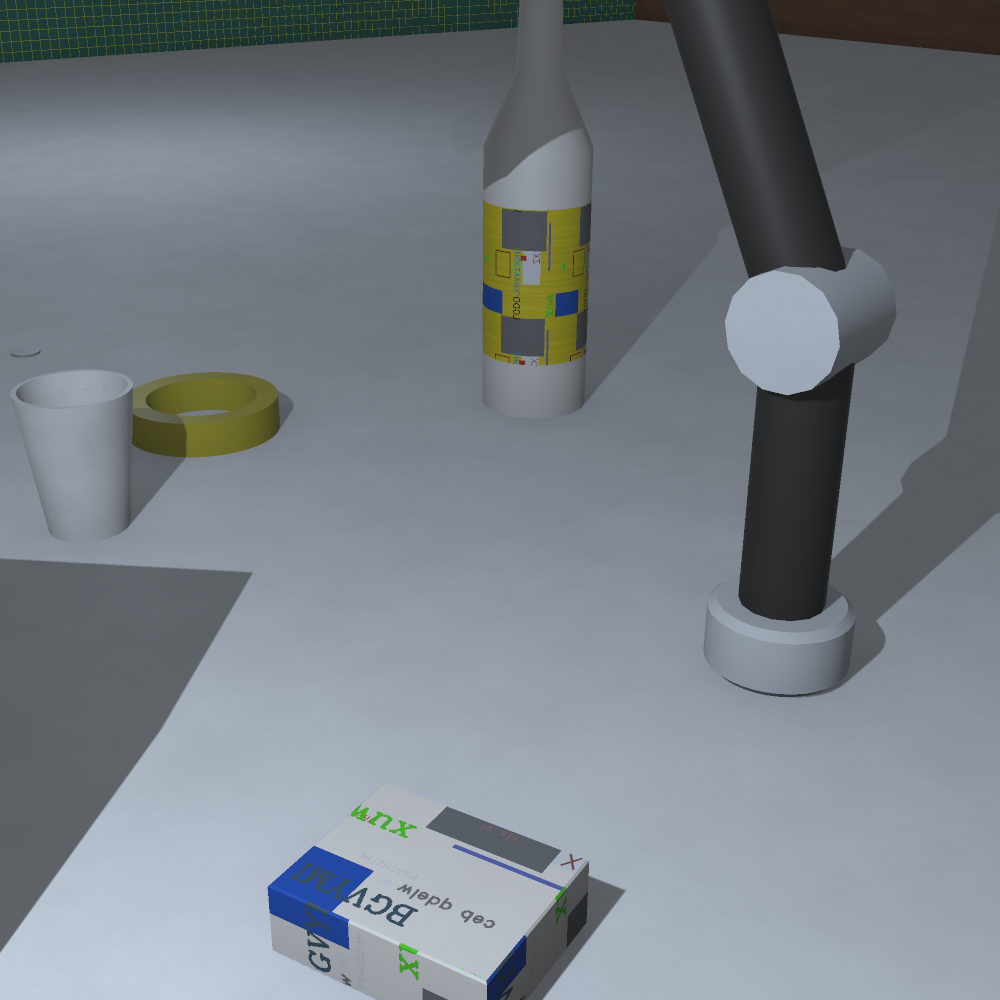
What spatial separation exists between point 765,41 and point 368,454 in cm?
43.1

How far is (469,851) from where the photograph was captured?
0.485 metres

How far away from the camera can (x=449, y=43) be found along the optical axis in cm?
339.6

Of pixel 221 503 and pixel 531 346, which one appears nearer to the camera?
pixel 221 503

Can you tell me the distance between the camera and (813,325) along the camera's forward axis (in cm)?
56.0

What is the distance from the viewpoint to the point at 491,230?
0.932 m

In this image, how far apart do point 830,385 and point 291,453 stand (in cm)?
43.0

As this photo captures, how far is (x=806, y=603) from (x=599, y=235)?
931mm

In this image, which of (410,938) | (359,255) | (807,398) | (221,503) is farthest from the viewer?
(359,255)

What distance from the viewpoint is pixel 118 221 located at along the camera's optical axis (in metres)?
1.538

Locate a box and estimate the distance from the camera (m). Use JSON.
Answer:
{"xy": [428, 903], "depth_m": 0.460}

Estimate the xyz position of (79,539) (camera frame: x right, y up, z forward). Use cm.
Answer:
(-24.3, -2.3, 77.9)

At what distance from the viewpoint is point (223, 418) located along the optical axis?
0.898 meters

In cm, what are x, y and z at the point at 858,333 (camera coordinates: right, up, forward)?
(15.1, 7.0, 56.9)

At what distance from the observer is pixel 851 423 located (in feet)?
3.171

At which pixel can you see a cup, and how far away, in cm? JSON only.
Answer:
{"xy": [79, 449], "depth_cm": 75.0}

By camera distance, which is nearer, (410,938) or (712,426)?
(410,938)

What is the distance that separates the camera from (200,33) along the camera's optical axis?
321.3cm

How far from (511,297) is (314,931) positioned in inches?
22.08
